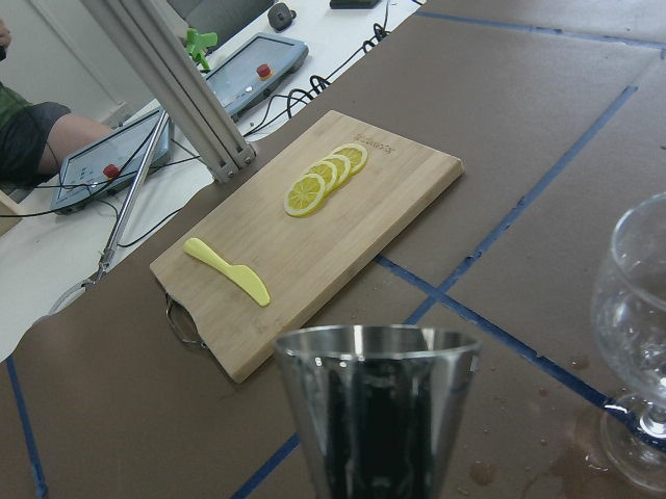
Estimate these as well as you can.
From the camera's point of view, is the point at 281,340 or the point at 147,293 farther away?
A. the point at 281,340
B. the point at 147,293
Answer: B.
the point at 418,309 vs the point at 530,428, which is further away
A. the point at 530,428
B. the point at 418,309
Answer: B.
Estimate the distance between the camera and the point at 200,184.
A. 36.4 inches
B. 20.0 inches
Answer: A.
